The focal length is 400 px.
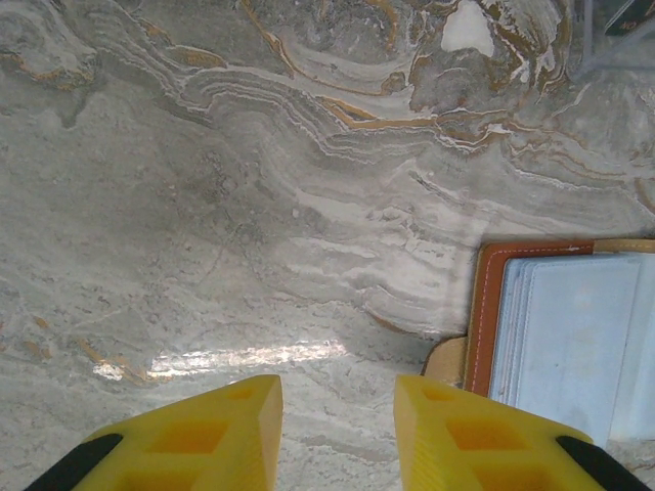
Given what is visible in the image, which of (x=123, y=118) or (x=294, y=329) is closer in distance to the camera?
(x=123, y=118)

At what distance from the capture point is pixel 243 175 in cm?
13.3

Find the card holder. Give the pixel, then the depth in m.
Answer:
(569, 338), 0.172 m

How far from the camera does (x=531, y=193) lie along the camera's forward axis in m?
0.165

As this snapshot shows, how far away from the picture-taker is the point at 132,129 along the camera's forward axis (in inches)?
4.79

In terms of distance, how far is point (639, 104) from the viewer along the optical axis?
0.169 metres

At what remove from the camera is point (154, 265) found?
0.132 metres

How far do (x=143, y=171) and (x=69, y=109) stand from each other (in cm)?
2.6

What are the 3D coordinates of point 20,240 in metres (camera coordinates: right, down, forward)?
(-0.094, -0.002, 0.120)

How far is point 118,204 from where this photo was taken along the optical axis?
0.125m

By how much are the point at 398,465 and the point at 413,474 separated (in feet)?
0.400

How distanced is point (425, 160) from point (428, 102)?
2.0 cm

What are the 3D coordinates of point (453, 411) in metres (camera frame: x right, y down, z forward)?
(0.021, 0.029, 0.070)

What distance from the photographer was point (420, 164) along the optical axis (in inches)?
5.86

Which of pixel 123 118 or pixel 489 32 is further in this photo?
pixel 489 32

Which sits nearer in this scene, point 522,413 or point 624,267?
point 522,413

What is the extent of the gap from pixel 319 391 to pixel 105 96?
0.415 ft

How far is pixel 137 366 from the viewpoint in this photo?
138 millimetres
